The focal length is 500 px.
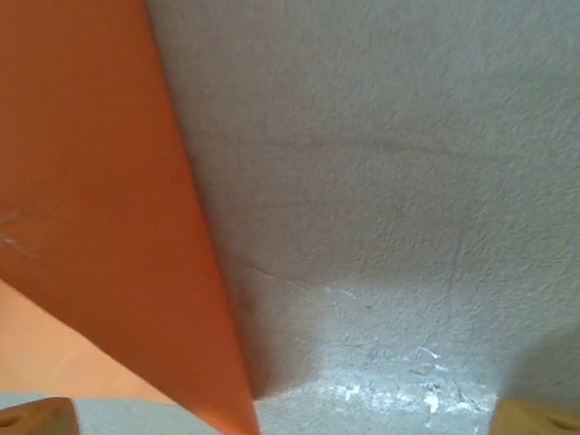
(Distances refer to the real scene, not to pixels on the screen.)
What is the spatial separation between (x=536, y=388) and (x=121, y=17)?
0.115m

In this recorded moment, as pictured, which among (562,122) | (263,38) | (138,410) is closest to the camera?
(562,122)

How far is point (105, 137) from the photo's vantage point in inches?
4.11

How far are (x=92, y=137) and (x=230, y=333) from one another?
0.178 ft

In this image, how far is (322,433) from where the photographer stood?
118 mm

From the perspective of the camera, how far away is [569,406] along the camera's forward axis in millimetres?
90

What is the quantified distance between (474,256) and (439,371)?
1.01 inches

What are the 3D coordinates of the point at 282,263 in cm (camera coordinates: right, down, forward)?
(-0.2, 1.1, 11.4)

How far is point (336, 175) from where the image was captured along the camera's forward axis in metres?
0.104

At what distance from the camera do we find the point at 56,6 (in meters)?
0.103

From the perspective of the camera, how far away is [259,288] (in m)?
0.119

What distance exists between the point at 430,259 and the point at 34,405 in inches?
3.07

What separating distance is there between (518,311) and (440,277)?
0.015 m

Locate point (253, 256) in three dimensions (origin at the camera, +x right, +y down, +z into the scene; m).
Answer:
(-0.009, 0.009, 0.118)

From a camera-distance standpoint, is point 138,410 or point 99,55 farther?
point 138,410

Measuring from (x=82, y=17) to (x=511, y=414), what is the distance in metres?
0.114

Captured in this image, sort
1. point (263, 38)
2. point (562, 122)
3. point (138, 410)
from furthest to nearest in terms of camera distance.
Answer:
point (138, 410), point (263, 38), point (562, 122)

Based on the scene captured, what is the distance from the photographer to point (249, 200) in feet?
0.378

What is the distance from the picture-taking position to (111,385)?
0.152m

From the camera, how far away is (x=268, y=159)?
11.1 cm

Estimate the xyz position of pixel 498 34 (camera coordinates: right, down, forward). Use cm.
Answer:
(3.5, -3.0, 8.5)

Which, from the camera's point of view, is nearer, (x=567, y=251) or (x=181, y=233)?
(x=567, y=251)
